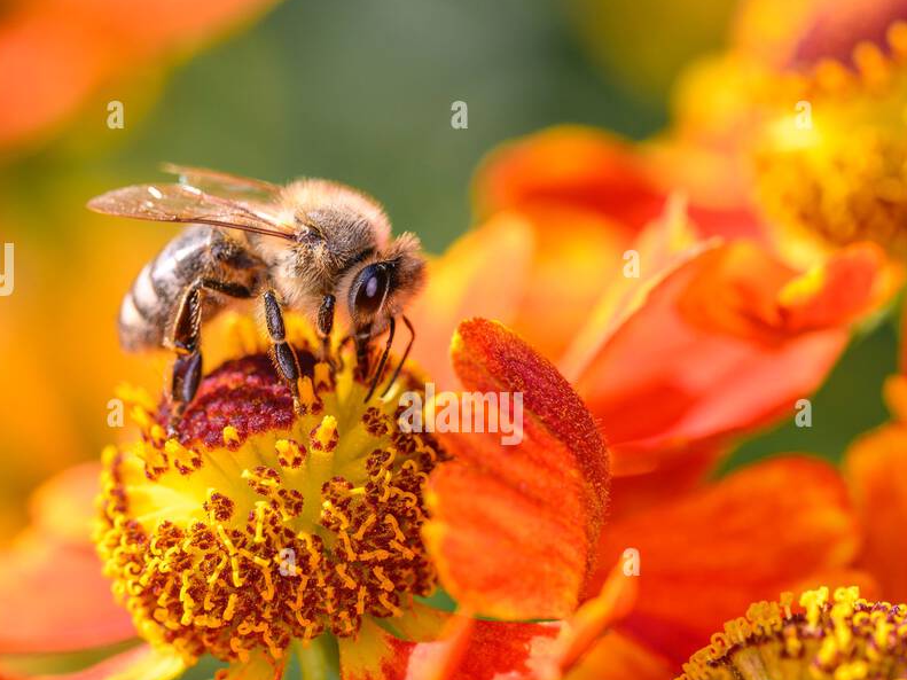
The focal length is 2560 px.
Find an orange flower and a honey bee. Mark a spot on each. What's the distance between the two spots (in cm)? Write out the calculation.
Orange flower: pixel (251, 606), depth ≈ 9.9 cm
Honey bee: pixel (265, 270), depth ≈ 10.5 cm
Offset across the image ≈ 1.3 cm
Depth offset = 10.5 - 9.9 = 0.6 cm
Total distance = √(offset across the image² + depth offset²) = √(1.3² + 0.6²) = 1.4 cm
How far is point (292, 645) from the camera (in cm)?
10.1
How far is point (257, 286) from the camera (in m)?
0.106
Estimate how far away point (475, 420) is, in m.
0.088
